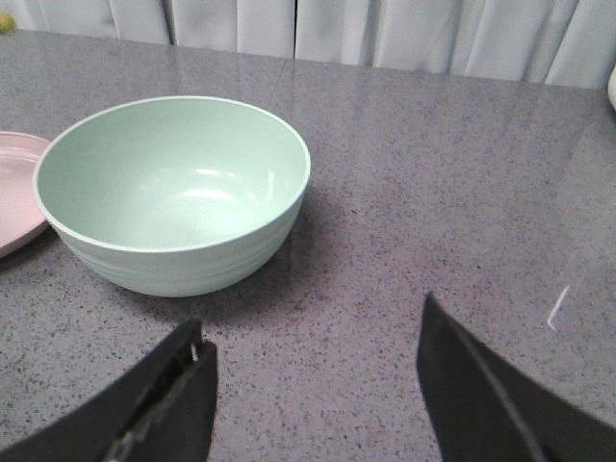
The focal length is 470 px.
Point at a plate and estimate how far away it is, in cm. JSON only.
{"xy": [22, 220], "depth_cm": 42.5}
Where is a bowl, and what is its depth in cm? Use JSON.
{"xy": [174, 192], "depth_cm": 44.8}
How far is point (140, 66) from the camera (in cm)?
69.1
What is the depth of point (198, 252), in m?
0.288
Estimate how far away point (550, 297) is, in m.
0.401
